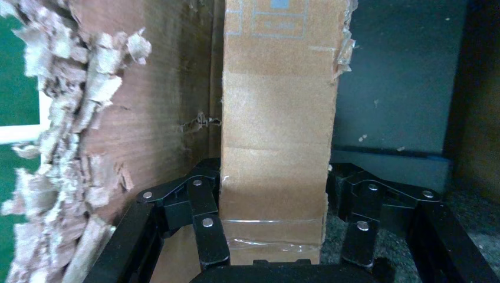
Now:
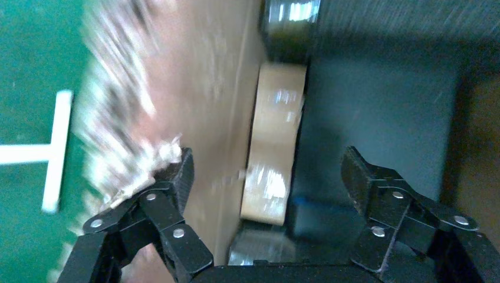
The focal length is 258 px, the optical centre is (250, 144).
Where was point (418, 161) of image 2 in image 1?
[422, 90]
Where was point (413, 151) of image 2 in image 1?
[416, 79]
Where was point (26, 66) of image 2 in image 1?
out of view
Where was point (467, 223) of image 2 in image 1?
on the gripper
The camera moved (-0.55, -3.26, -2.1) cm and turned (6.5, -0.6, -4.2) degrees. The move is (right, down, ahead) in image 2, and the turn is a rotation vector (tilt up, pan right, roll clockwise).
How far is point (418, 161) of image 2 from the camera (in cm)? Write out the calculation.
Same point in image 1: (422, 90)
Lens distortion: small
With the camera's turn undone = (422, 90) rotated by (-6.5, 0.6, 4.2) degrees = (426, 132)
Disparity in y = 132 - 161 = -29 px
Pixels from centre = 132 - 144 = -12 px
Depth = (focal length × move down - pixels from centre × move ahead) / disparity = (258 × (-3.26) - (-12) × (-2.1)) / (-29) = (-841.08 - 25.2) / (-29) = -866.28 / (-29) = 29.9 cm
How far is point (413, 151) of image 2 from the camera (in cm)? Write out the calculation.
Same point in image 1: (416, 79)
Lens distortion: small
With the camera's turn undone = (416, 79) rotated by (-6.5, 0.6, 4.2) degrees = (420, 121)
Disparity in y = 121 - 151 = -30 px
Pixels from centre = 121 - 144 = -23 px
Depth = (focal length × move down - pixels from centre × move ahead) / disparity = (258 × (-3.26) - (-23) × (-2.1)) / (-30) = (-841.08 - 48.3) / (-30) = -889.38 / (-30) = 29.6 cm
